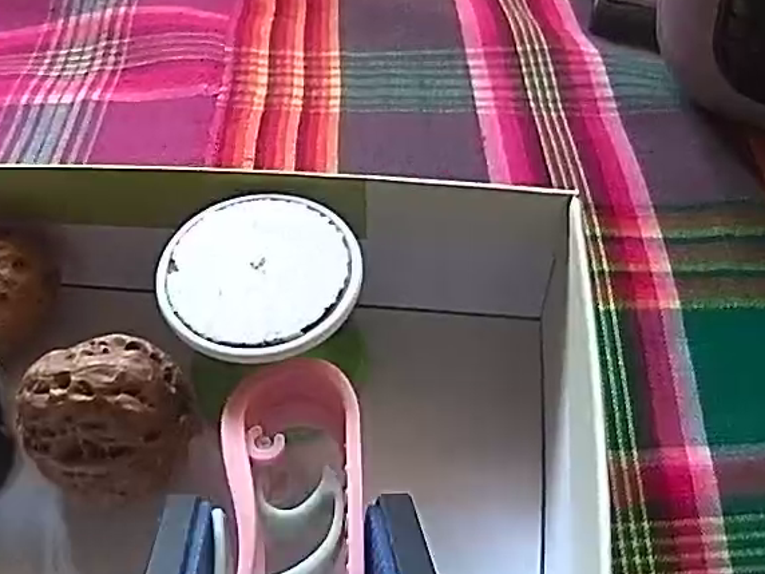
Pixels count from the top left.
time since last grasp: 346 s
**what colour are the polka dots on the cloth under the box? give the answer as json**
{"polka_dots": false, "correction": "the cloth has a plaid pattern of stripes, not polka dots"}

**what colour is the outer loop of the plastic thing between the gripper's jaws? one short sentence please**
the outer loop is pink.

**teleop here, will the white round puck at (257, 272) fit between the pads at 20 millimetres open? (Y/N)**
N

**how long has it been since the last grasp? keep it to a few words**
346 seconds

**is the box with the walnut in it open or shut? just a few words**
open at the top

